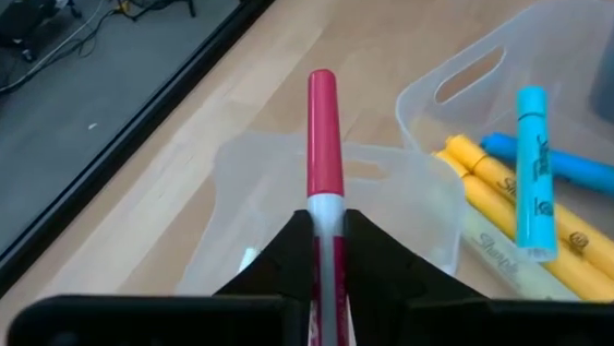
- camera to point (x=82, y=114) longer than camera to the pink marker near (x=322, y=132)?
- yes
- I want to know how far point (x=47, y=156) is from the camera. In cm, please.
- 203.4 cm
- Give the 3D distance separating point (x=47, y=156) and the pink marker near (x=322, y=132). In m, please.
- 2.474 m
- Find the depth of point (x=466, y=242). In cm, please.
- 22.5 cm
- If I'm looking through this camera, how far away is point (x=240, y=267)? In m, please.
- 0.252 m
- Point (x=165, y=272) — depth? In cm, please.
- 27.2 cm
